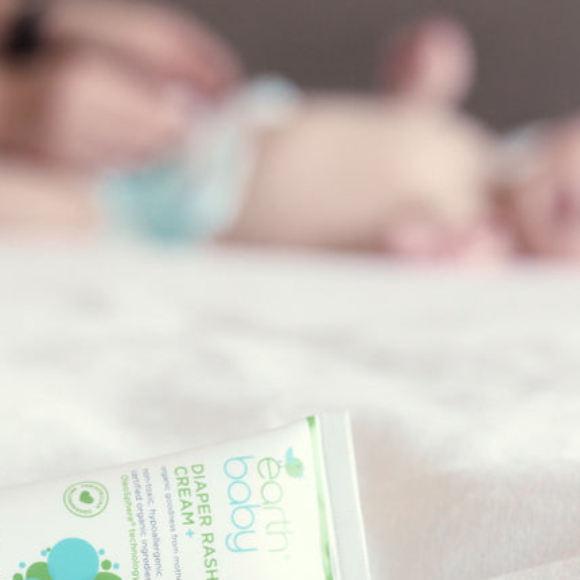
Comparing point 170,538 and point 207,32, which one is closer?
point 170,538

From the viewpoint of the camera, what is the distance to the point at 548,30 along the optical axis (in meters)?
1.43

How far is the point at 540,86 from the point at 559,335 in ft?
2.82

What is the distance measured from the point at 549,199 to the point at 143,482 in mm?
857

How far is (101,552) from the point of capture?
0.39m

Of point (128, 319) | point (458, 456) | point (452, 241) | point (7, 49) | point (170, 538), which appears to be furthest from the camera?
point (7, 49)

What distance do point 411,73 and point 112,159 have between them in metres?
0.37

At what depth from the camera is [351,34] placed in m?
1.46

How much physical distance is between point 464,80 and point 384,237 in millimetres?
336

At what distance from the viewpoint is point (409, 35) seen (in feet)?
4.42

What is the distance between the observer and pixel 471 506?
17.7 inches

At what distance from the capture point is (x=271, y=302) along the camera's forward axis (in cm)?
81

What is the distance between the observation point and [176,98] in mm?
1280

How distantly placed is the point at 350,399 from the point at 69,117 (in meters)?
0.66

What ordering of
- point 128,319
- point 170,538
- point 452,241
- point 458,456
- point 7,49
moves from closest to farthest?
point 170,538 < point 458,456 < point 128,319 < point 452,241 < point 7,49

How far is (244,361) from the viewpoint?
63 cm

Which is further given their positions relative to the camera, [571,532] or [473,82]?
[473,82]

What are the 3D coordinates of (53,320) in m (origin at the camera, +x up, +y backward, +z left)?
(-0.02, -0.72, 0.15)

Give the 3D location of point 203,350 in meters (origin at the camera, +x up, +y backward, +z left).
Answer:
(-0.03, -0.65, 0.05)

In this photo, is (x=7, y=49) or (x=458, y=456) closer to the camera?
(x=458, y=456)

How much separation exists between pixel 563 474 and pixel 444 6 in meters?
1.08

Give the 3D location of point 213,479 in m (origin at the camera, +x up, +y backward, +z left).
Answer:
(-0.07, -0.40, 0.03)

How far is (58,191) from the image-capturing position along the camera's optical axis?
3.80 feet
